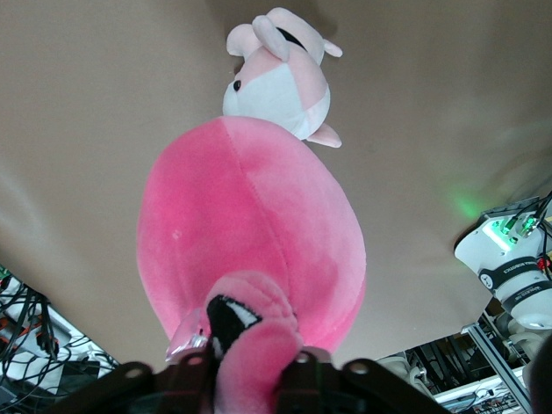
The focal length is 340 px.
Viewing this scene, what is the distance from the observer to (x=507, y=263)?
765 mm

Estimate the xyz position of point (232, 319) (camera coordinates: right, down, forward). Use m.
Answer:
(-0.015, 0.041, 0.123)

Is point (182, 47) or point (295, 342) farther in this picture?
point (182, 47)

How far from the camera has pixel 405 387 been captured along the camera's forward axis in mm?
99

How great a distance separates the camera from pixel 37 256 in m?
0.586

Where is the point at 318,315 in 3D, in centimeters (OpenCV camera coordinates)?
(1.9, 4.8, 14.9)

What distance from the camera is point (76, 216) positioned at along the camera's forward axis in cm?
55.0

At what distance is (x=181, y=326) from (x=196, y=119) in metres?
0.391

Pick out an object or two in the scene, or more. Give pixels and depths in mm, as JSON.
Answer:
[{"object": "pale pink-and-white plush puppy", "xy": [276, 75], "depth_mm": 324}]

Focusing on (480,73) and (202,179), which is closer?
(202,179)

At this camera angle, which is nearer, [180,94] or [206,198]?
[206,198]

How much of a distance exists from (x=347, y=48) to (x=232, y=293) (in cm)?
44.3

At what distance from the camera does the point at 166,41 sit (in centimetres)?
41.3

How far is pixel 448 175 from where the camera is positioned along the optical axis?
694mm

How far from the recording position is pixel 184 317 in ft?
0.487

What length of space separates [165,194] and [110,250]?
1.687ft

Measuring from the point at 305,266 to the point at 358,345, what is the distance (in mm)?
1143

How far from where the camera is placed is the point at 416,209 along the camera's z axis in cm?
74.4
